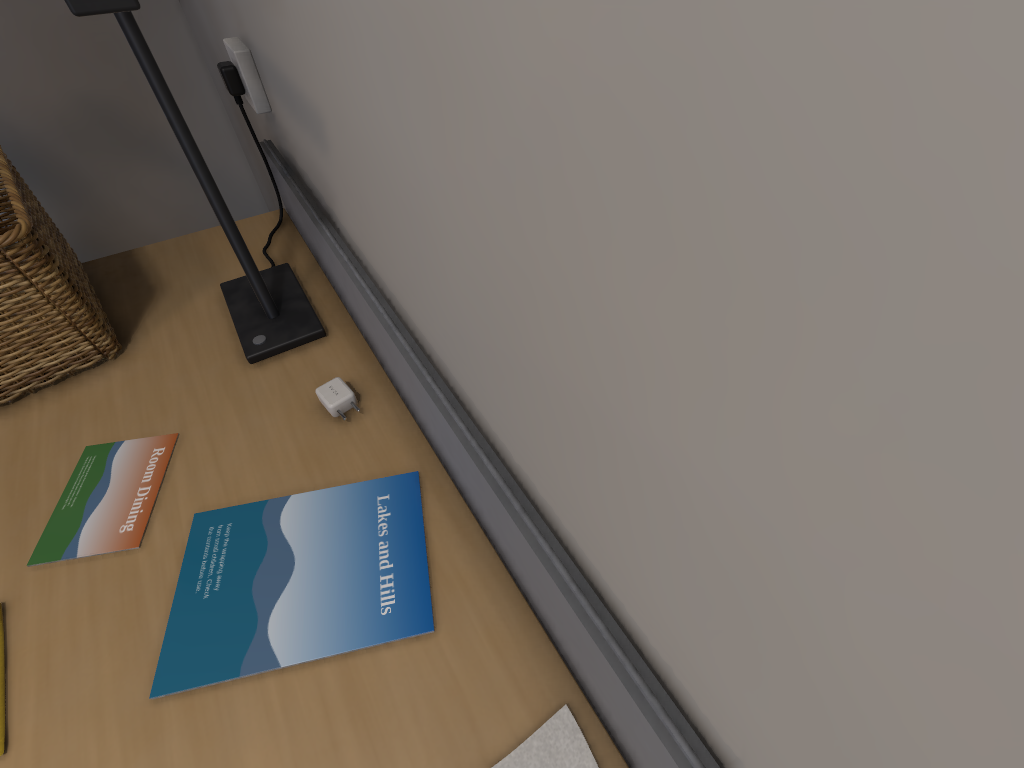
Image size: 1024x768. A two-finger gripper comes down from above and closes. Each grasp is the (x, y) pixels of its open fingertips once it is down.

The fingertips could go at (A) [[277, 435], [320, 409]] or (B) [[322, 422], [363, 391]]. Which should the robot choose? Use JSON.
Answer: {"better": "B", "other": "misses"}

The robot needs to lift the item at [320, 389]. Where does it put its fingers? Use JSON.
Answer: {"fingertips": [[321, 417], [360, 392]]}

